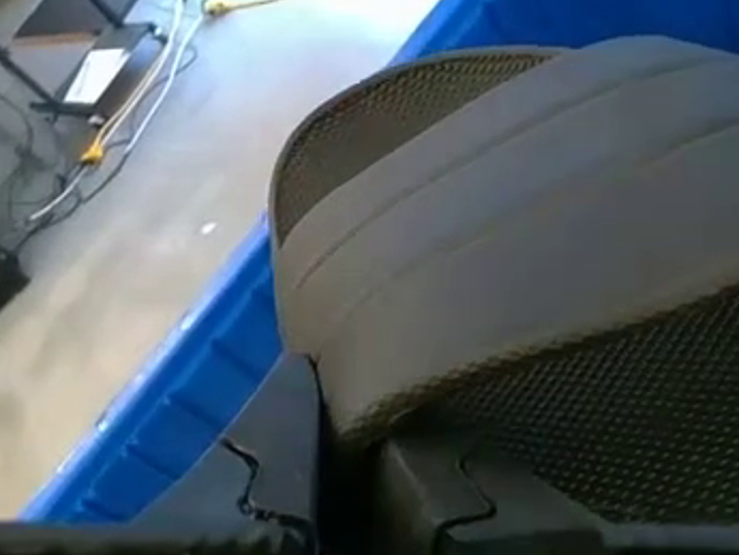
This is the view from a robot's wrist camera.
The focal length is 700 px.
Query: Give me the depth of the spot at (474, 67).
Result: approx. 14.8 cm
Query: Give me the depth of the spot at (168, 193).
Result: approx. 235.8 cm
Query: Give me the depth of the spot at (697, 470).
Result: approx. 13.0 cm
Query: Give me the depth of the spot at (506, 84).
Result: approx. 13.1 cm
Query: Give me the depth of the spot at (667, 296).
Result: approx. 8.9 cm
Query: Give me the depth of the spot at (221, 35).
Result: approx. 280.7 cm
